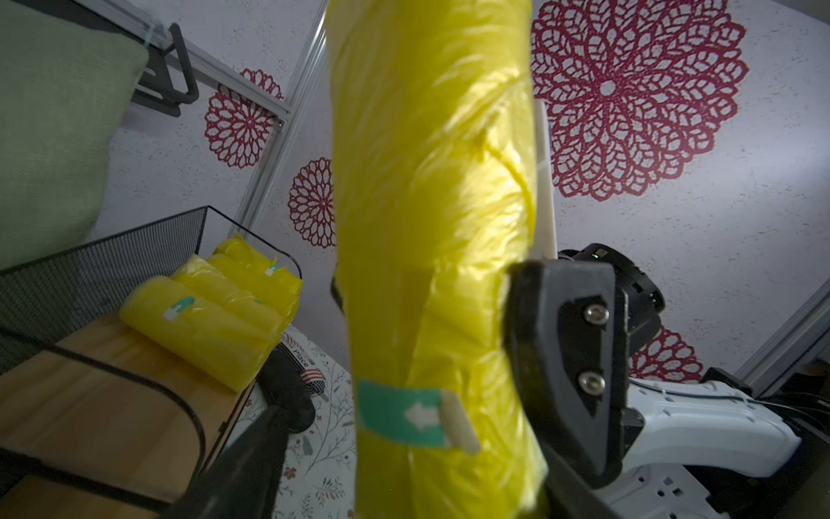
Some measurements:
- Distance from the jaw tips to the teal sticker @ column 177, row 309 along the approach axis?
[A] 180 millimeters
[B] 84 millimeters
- A
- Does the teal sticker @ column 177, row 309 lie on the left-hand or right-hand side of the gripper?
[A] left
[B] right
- A
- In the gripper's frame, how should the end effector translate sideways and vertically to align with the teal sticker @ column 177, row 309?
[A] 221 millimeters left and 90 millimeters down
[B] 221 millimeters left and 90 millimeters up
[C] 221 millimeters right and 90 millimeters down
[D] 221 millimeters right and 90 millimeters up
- A
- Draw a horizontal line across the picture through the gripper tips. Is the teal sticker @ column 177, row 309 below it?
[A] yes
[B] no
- B
